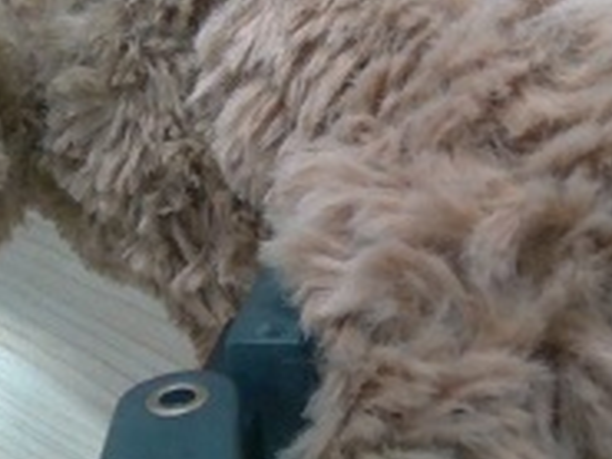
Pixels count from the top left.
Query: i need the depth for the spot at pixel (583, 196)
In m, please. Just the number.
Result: 0.067
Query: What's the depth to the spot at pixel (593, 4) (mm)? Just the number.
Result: 76
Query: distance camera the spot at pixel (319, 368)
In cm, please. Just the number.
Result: 7.3
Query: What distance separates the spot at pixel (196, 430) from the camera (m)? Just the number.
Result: 0.066
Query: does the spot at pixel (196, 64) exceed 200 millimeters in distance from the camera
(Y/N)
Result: N.
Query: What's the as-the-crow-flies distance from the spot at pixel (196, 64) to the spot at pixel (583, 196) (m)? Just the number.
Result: 0.063
